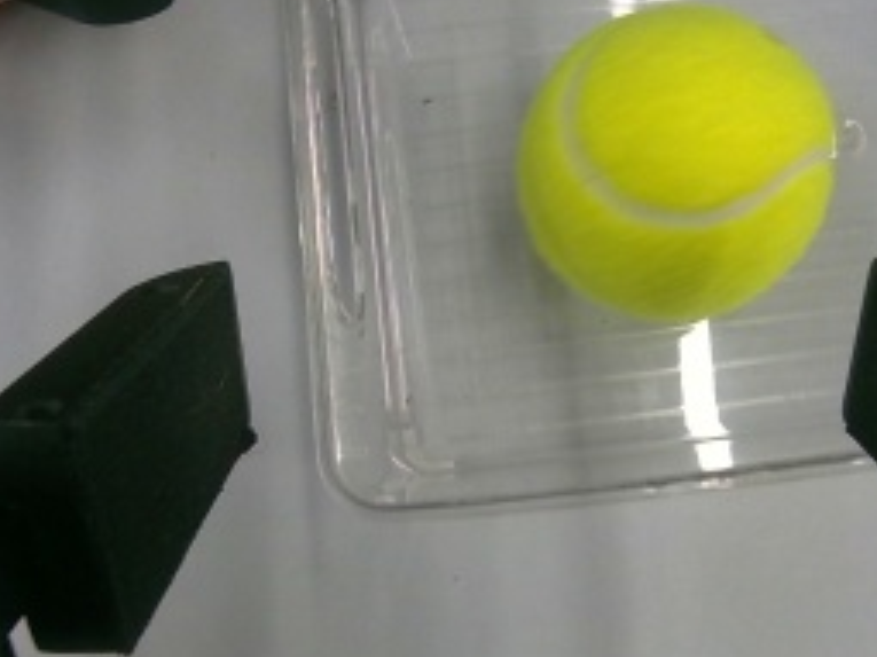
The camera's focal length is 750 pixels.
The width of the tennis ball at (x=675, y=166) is 0.06 m.
